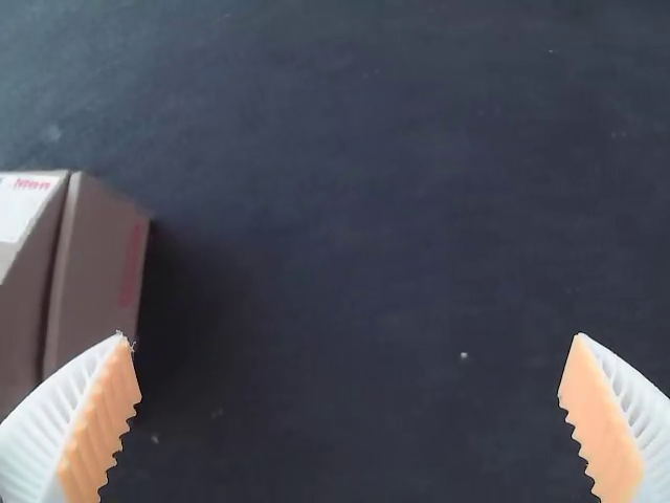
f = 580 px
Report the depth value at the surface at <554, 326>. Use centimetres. 29.6
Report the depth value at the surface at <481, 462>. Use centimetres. 28.5
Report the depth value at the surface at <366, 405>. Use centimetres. 29.7
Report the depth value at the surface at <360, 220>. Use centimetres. 31.7
